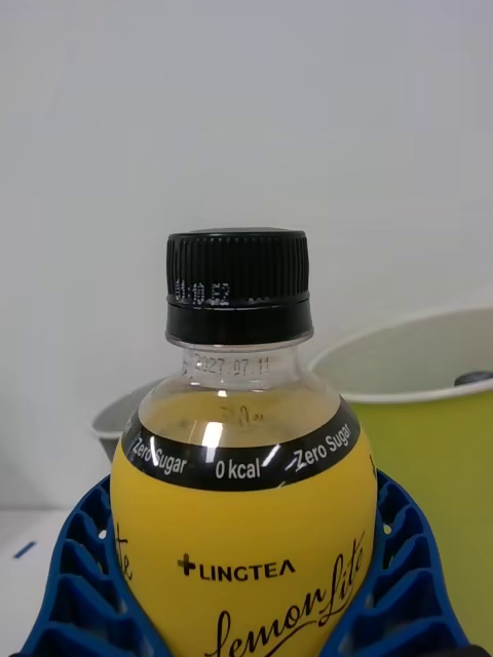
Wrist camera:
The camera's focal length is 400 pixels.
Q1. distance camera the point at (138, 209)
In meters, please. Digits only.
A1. 0.499

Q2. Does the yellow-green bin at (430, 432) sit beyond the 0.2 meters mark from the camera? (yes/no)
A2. Yes

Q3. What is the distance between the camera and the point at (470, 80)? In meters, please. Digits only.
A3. 0.334

